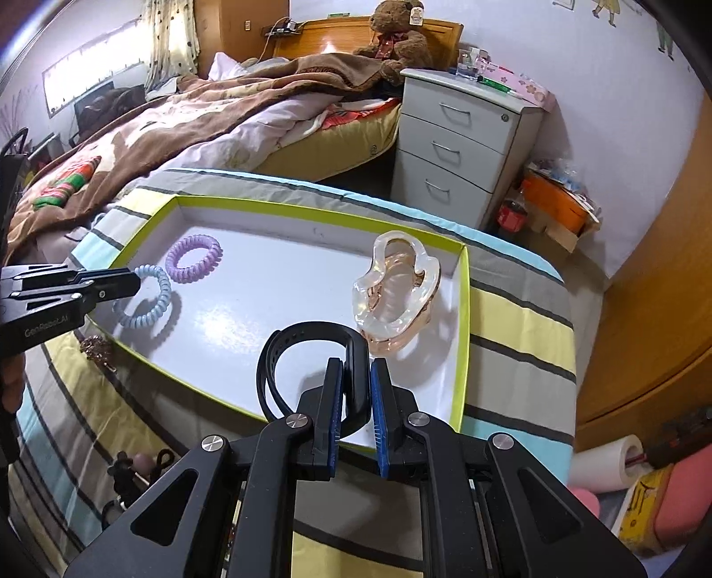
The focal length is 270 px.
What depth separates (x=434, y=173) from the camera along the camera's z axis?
2.756 ft

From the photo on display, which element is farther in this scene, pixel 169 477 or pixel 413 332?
pixel 413 332

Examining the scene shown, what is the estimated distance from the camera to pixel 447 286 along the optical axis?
0.677 ft

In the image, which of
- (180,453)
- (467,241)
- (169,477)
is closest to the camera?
(169,477)

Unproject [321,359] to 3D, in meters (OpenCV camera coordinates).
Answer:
(-0.021, 0.038, 0.168)

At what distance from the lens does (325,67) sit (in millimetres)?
737

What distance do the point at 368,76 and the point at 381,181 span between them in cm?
47.6

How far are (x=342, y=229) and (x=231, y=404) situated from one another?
15.2cm

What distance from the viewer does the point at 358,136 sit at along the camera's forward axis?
0.77 meters

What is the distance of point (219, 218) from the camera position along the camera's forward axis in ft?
0.77

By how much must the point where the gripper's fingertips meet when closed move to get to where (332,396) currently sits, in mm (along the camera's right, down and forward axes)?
(-8, -3, -39)

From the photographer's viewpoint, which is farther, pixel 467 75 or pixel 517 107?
pixel 467 75

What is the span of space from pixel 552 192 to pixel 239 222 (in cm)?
101.8

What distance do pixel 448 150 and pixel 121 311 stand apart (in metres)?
0.90

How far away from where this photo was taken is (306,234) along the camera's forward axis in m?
0.22

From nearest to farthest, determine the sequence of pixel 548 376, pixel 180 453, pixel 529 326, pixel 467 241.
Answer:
pixel 180 453, pixel 548 376, pixel 529 326, pixel 467 241

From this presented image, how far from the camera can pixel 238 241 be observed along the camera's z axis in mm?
225

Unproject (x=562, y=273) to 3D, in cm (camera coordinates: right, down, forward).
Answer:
(90.4, -10.9, 93.6)

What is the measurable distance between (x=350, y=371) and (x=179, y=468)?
84mm

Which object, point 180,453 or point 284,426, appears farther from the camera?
point 180,453

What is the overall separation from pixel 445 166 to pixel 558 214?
0.46 metres

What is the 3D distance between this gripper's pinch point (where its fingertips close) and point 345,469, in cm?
5.9

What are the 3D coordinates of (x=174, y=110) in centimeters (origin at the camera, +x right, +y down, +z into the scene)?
(-80.2, -84.0, 80.1)

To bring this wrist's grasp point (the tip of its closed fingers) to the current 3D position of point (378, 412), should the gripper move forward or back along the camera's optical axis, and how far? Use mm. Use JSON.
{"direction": "back", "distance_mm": 47}

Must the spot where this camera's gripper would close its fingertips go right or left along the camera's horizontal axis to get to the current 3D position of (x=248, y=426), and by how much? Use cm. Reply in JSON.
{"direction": "left", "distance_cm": 6.4}

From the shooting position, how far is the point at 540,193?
2.534 feet

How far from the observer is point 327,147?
28.85 inches
